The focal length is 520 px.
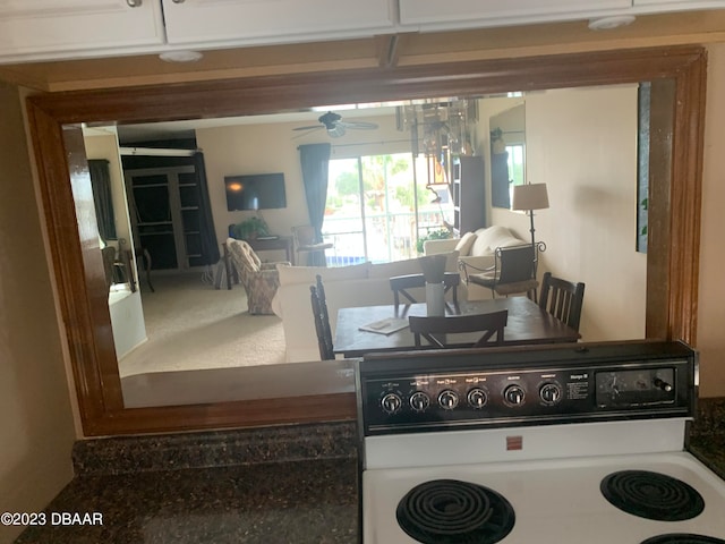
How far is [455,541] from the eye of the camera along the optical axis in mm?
919

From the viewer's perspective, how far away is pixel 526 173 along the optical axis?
5.41 meters

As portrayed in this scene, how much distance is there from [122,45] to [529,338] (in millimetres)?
2071

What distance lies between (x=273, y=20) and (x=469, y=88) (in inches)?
18.2

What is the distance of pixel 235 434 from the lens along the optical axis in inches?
47.3

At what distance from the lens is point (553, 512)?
3.26 feet

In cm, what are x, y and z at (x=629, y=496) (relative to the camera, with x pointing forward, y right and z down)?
(102, 52, 44)

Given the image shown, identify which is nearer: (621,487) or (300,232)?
(621,487)

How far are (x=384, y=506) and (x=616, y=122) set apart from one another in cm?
331

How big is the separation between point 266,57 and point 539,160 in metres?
4.46

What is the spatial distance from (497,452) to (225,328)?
15.8 feet

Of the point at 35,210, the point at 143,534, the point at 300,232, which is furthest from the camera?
the point at 300,232

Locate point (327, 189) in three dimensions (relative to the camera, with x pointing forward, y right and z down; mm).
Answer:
(8195, -542, -1287)

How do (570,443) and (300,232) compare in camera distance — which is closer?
(570,443)

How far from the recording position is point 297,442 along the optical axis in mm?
1197

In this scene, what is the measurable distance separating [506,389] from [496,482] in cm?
19

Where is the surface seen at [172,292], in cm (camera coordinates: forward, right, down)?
(767, -278, 31)

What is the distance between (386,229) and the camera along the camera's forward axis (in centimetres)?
831

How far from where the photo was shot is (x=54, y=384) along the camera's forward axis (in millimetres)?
1164

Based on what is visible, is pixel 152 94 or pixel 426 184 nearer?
pixel 152 94

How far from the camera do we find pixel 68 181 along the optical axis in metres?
1.15

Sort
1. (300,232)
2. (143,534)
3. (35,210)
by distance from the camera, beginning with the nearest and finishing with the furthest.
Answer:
(143,534)
(35,210)
(300,232)

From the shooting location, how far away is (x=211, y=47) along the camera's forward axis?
82cm
